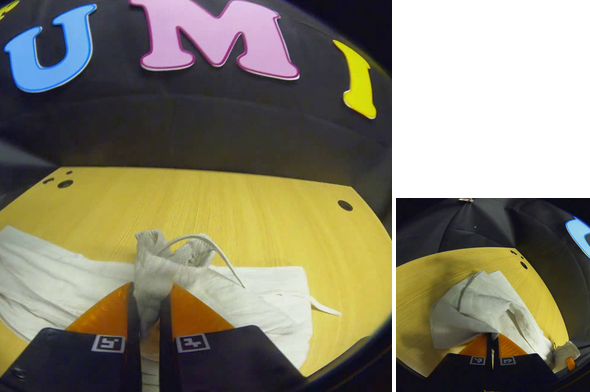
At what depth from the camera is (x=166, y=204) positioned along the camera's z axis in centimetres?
39.4

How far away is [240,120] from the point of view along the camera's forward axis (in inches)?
18.13

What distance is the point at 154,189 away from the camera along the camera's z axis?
0.442m

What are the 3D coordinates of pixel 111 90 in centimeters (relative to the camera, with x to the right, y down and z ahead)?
(-19.5, -31.3, 38.7)

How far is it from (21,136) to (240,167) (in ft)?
2.441

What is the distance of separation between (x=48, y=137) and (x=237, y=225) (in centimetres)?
61.5

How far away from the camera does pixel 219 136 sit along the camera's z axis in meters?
0.495

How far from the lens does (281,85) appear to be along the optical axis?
0.380m

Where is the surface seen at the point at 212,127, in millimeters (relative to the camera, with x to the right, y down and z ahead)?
(52, -201, 477)

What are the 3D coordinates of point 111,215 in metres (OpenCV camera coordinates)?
(-0.162, 0.043, 0.340)

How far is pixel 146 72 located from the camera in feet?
1.183

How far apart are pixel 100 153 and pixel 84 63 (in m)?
0.314

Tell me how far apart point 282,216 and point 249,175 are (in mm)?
215

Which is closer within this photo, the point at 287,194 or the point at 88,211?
the point at 88,211

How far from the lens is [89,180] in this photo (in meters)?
0.462

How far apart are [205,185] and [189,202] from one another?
9.1cm

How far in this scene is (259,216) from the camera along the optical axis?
374 mm

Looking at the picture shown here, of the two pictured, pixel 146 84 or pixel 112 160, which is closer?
pixel 146 84

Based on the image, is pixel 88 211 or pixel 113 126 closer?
pixel 88 211

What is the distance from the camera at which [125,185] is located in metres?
0.449

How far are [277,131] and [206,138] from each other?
0.207 m
